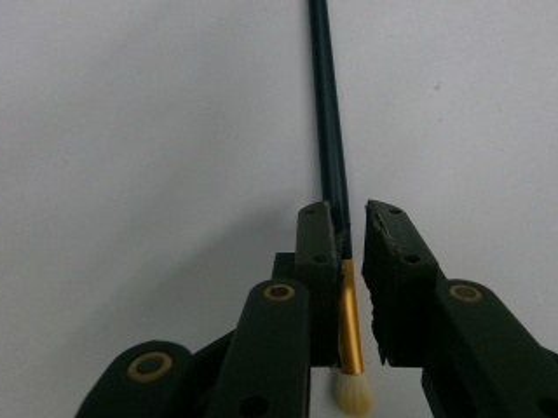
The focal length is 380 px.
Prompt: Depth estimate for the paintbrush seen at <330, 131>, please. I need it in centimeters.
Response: 12.6

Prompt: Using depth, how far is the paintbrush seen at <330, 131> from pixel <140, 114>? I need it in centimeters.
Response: 6.2

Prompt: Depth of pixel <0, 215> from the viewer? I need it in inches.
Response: 5.0

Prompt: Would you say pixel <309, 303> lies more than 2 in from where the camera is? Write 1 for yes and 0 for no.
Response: 1

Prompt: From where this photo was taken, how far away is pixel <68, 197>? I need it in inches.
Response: 5.0

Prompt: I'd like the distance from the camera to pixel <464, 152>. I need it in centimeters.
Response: 12.7

